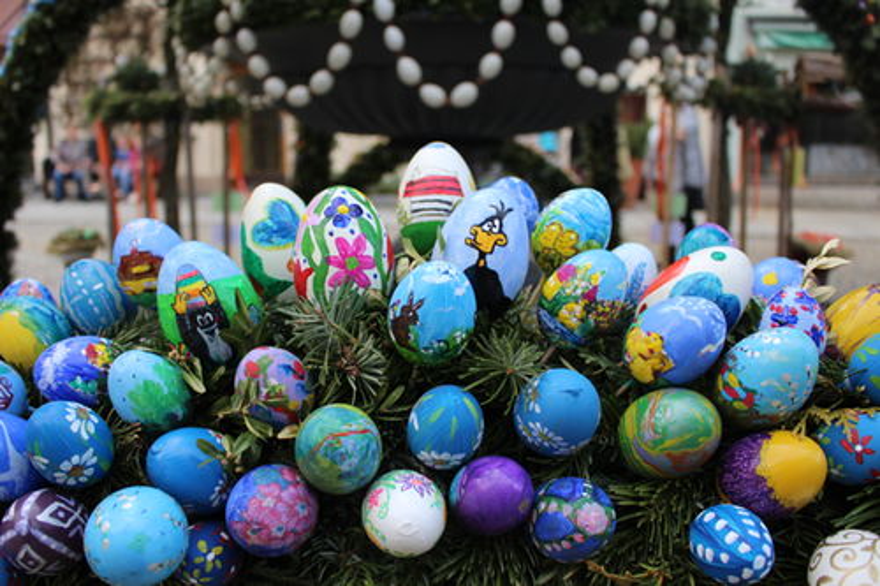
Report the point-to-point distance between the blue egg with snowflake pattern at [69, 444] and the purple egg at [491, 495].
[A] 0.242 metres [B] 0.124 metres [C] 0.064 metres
A
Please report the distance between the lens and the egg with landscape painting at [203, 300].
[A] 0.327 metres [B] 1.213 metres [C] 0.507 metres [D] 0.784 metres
D
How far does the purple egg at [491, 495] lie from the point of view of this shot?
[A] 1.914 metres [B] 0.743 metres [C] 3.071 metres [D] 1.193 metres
B
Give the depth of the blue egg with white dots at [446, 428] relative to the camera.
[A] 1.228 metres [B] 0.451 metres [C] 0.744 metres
C
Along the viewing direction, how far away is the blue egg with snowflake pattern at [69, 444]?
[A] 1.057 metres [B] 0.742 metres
B
